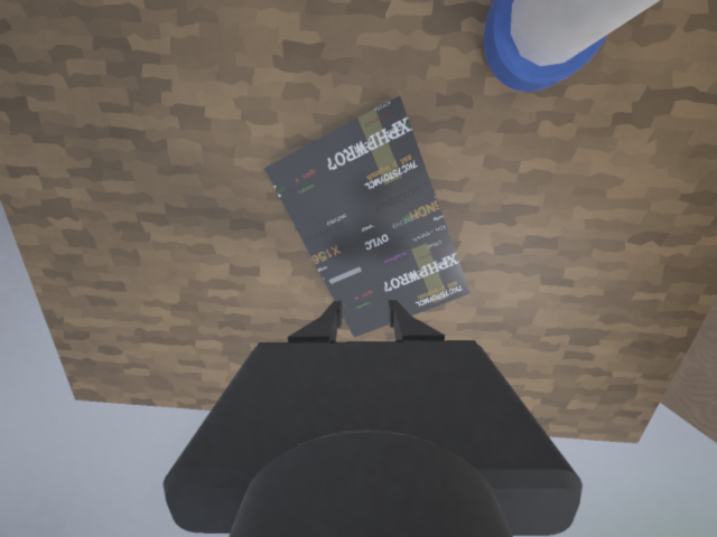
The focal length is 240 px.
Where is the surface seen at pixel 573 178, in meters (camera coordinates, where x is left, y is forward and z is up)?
(-0.206, 0.235, 0.087)

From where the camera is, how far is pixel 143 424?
143.8 centimetres

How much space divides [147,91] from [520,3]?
1.039 ft

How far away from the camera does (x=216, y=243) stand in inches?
10.59

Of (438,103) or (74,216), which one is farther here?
(74,216)

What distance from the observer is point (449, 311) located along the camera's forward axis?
282mm

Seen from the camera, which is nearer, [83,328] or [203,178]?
[203,178]

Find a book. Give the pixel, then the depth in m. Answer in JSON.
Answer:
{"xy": [371, 218], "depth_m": 0.237}

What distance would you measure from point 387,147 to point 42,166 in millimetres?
353

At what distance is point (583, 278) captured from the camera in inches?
10.40

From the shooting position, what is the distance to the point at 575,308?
10.82 inches

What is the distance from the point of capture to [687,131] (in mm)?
220

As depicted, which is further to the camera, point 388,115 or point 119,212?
point 119,212

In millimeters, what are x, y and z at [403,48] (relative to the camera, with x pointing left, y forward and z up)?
(-39, 210, 189)

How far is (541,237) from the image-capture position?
9.96 inches

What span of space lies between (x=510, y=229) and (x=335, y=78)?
22.2 centimetres

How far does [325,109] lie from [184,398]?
0.405 meters

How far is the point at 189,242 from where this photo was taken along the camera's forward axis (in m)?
0.270
